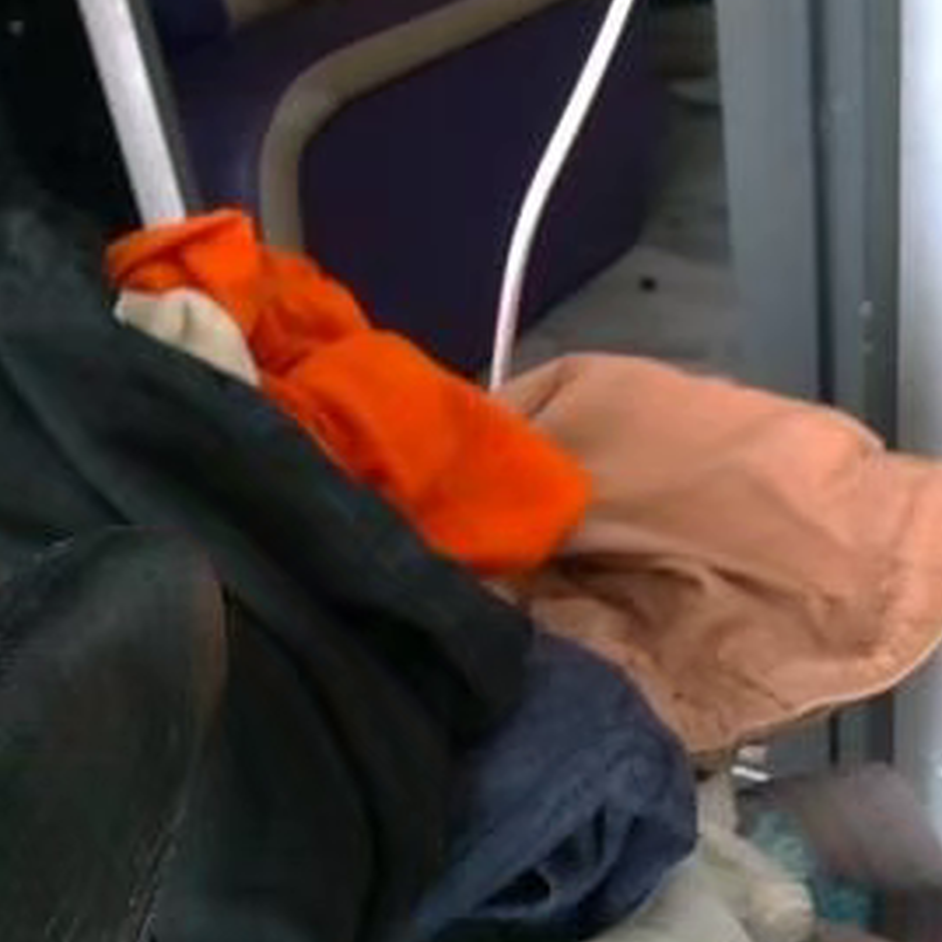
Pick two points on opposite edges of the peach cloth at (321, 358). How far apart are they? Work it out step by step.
Physical size ≈ 13.4 cm
Opposite edges: (159, 228), (555, 545)
Size in pixels = sqrt((555 - 159)^2 + (545 - 228)^2) = 507 px
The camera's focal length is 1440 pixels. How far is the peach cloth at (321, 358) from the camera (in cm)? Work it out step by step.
Distance = focal length * physical size / size in pixels = 1440 * 13.4 / 507 = 38.1 cm
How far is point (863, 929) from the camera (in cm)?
35.5
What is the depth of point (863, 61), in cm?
69.2
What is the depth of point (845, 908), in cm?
35.9
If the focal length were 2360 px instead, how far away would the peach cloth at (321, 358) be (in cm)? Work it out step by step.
Distance = focal length * physical size / size in pixels = 2360 * 13.4 / 507 = 62.4 cm
